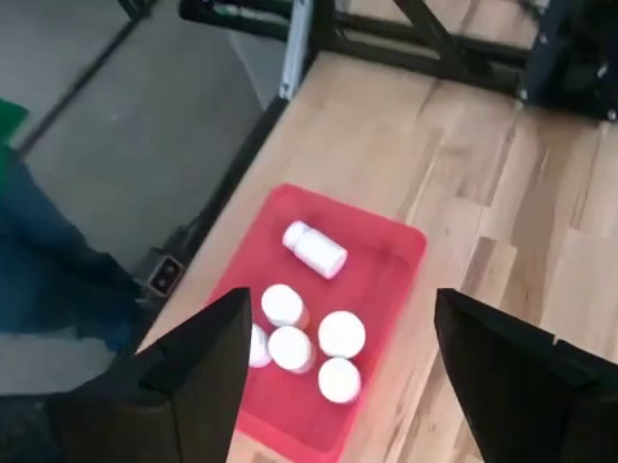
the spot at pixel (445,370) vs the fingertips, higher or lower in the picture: lower
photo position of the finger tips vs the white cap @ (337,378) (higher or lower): higher
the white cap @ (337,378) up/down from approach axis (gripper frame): down 20.5 cm
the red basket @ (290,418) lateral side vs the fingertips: left
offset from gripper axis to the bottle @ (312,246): left 0.9 cm and down 12.8 cm
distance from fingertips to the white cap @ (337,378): 29.8 cm
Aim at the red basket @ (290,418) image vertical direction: down
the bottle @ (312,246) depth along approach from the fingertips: 34.7 cm
